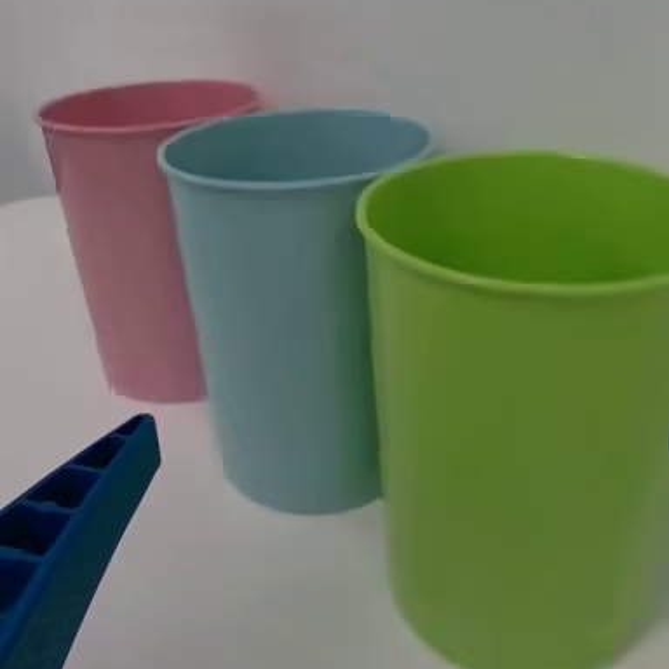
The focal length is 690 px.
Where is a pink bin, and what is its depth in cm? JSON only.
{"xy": [131, 246], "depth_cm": 48.1}
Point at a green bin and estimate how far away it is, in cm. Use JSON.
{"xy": [542, 420], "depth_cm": 26.5}
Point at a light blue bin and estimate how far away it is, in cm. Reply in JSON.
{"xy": [288, 316], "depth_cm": 37.1}
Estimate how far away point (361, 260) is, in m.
0.363
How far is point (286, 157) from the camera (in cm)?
47.7
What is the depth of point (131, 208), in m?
0.468
